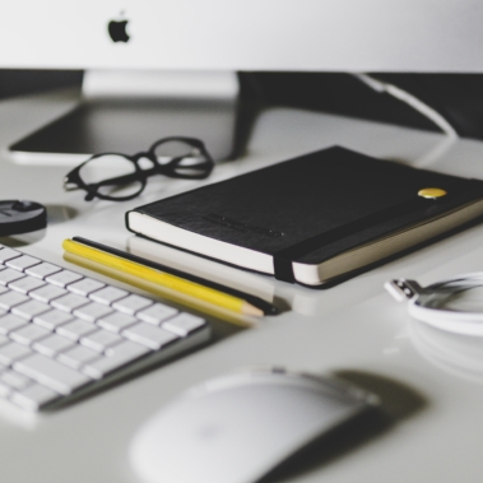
**Question:** Tell me which is bigger: the computer mouse at 237,432 or the monitor stand at 139,115.
**Answer:** The monitor stand.

**Question:** What's the distance to the computer mouse at 237,432 from the camera position?
**Answer:** 49.2 centimeters.

**Question:** Tell me the width of the yellow pencil in the real world.
**Answer:** 0.6 centimeters.

**Question:** How wide does the computer mouse at 237,432 measure?
**Answer:** 4.7 centimeters.

**Question:** Determine the distance from the white cable at 408,101 to the yellow pencil at 162,278.
**Answer:** 40.6 centimeters.

**Question:** For the log: distance between the computer mouse at 237,432 and the eyeglasses at 139,168?
**Answer:** 33.7 centimeters.

